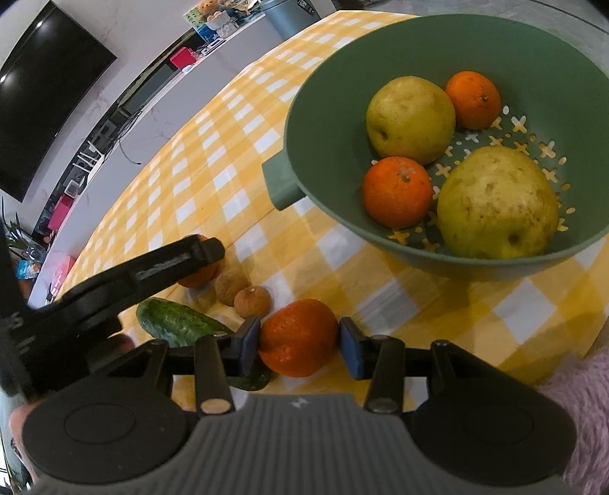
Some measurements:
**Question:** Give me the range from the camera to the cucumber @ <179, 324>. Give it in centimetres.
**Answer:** I'd say 18.7 centimetres.

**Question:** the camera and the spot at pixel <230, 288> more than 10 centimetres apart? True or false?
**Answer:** true

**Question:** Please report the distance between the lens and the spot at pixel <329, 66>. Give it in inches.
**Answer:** That's 6.2 inches.

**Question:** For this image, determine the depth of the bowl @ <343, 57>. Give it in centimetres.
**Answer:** Around 15.8 centimetres.

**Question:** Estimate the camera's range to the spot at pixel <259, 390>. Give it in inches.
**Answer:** It's about 6.4 inches away.

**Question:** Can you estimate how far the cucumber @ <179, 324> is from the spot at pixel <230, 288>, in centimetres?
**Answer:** About 4.6 centimetres, straight-line.

